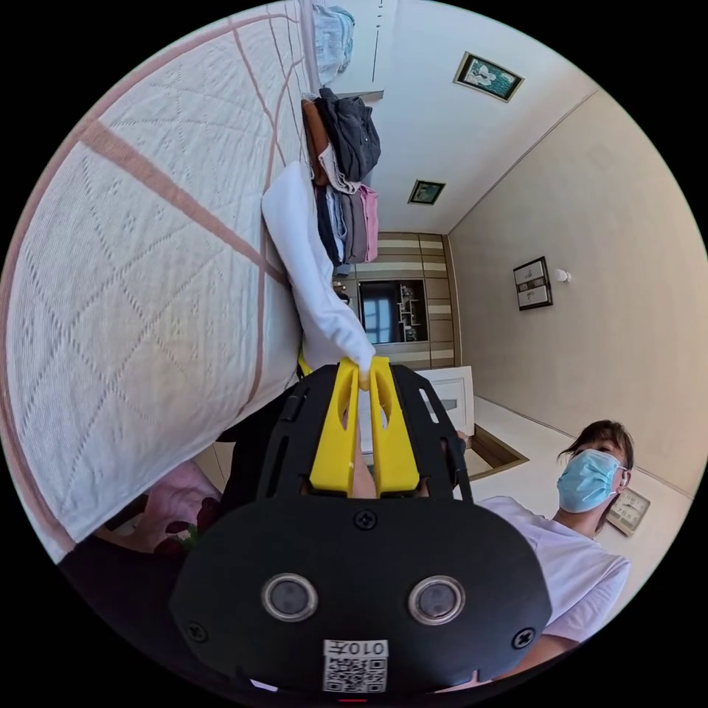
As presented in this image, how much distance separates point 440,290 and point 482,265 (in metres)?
0.995

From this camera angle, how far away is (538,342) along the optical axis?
1715mm

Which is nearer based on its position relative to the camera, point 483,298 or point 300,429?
point 300,429

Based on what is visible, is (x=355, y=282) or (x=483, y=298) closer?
(x=483, y=298)

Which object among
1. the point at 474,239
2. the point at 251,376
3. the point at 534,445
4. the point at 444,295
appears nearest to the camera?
the point at 251,376

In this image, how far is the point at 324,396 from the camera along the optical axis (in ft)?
0.308

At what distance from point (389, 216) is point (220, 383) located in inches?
140.32

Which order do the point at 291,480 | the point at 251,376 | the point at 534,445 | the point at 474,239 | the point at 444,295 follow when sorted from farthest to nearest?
the point at 444,295 → the point at 474,239 → the point at 534,445 → the point at 251,376 → the point at 291,480

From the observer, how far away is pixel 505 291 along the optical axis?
84.54 inches

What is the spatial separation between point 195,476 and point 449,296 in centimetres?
397.0

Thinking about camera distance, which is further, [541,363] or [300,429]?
[541,363]

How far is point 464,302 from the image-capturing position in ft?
10.250

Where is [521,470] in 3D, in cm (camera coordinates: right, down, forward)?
(131.2, 86.9, 121.2)

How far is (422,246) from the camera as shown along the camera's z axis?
10.848 feet

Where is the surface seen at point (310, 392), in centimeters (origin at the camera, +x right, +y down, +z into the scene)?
(-2.2, 1.4, 9.5)

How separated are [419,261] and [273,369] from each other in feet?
12.504

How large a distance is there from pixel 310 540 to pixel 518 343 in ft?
9.193

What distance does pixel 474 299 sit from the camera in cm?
284.8

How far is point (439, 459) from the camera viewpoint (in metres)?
0.067

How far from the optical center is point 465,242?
9.065 ft

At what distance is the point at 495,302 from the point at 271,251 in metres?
3.030

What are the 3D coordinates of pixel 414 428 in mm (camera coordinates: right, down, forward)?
(23, 27, 79)

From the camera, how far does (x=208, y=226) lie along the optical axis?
8.2cm
